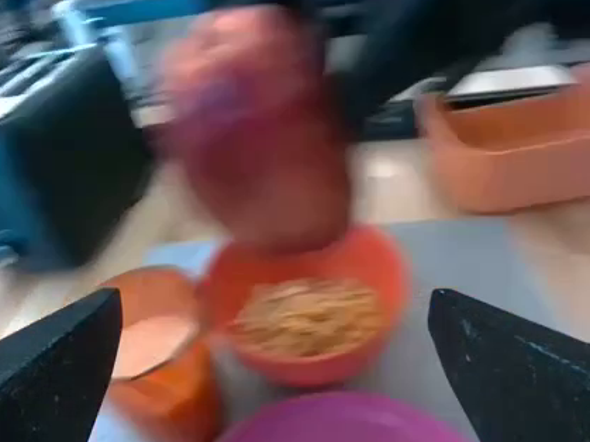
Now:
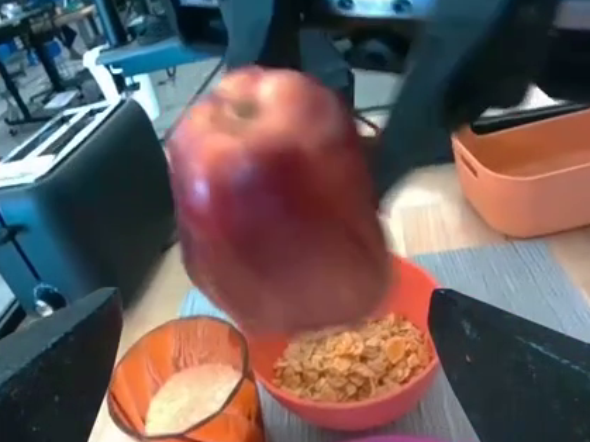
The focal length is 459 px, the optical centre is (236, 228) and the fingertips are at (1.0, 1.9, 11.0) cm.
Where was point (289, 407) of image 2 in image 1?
[244, 360]
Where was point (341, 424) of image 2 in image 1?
[294, 378]
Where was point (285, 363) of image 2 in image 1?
[243, 320]
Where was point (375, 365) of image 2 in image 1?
[331, 325]
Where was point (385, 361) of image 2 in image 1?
[341, 321]
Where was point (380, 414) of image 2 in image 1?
[333, 370]
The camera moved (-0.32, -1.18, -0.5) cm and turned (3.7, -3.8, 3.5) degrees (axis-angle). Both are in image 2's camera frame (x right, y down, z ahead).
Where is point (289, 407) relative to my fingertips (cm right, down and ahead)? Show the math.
Match in image 1: (244, 360)
Lens distortion: small, but the shift is too small to rely on once the turn is undone
Depth by eye ≈ 30.0 cm
Right of the camera = (x − centre x) × depth / focal length = (289 − 236) × 30.0 / 459 = 3.5 cm
Down from the camera = (y − centre y) × depth / focal length = (407 − 228) × 30.0 / 459 = 11.7 cm
From the fingertips = (right, down, depth) − fingertips = (3.5, 11.7, 30.0) − (1.0, 1.9, 11.0) = (2.5, 9.8, 19.0) cm
Between the fingers? no
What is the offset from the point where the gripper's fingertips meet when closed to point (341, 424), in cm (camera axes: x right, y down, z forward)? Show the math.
Match in image 1: (294, 378)
Lens distortion: small, but the shift is too small to rely on once the turn is undone
Depth by eye ≈ 29.2 cm
Right of the camera = (x − centre x) × depth / focal length = (341 − 236) × 29.2 / 459 = 6.7 cm
Down from the camera = (y − centre y) × depth / focal length = (424 − 228) × 29.2 / 459 = 12.5 cm
From the fingertips = (right, down, depth) − fingertips = (6.7, 12.5, 29.2) − (1.0, 1.9, 11.0) = (5.7, 10.6, 18.2) cm
Between the fingers? no
